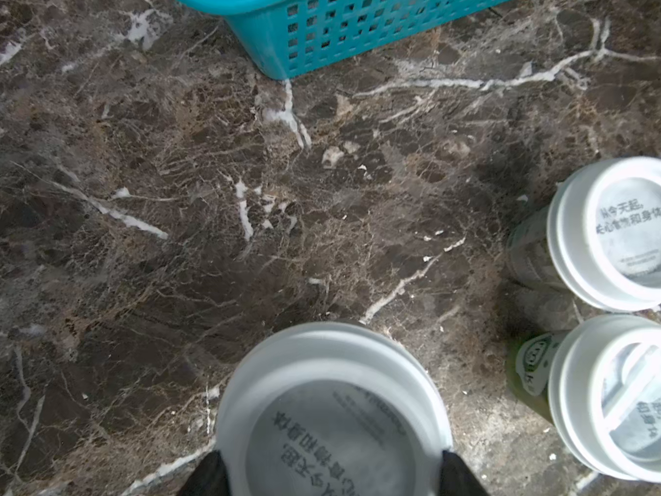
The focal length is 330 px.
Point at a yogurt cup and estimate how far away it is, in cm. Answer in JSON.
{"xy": [333, 425], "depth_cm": 9.4}
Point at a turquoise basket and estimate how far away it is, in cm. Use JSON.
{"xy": [297, 31], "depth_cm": 17.9}
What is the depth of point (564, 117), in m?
0.242
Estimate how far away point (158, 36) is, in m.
0.235
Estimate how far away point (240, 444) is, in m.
0.090
